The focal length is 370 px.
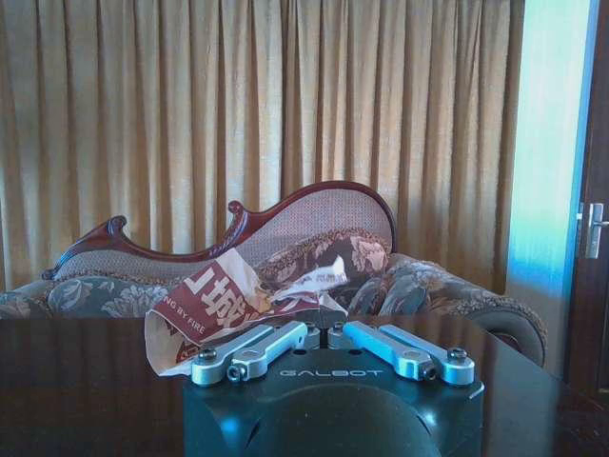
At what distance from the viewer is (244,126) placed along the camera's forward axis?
229.6cm

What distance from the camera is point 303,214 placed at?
1820 millimetres

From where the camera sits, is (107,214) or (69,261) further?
(107,214)

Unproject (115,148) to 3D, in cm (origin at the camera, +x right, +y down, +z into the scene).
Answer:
(-112.3, -50.3, 225.6)

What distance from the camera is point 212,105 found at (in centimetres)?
227.5

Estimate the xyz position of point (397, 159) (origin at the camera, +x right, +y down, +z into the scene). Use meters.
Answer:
(0.635, -0.467, 2.441)

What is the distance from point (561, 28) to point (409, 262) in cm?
133.5

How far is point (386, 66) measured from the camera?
7.863 ft

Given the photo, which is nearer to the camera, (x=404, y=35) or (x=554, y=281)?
(x=554, y=281)

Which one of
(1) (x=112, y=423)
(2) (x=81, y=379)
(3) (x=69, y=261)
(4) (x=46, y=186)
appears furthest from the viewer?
(4) (x=46, y=186)

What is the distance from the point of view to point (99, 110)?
7.304 ft

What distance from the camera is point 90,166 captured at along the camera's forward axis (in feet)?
7.40

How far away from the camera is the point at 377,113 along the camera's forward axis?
2.43 m

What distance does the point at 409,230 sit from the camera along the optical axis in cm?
251.2

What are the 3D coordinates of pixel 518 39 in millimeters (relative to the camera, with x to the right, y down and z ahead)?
(1438, -1262, 2438)

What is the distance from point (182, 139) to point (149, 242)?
2.203 ft

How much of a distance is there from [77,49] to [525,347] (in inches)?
104.59

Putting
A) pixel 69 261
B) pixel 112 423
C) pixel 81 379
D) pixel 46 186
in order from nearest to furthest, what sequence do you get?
1. pixel 112 423
2. pixel 81 379
3. pixel 69 261
4. pixel 46 186

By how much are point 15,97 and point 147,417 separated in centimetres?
254.1

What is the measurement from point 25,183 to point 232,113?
4.341ft

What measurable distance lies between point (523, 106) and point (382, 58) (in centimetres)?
89.8

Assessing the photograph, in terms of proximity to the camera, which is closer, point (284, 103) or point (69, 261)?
point (69, 261)

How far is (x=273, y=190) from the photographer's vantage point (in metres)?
2.32
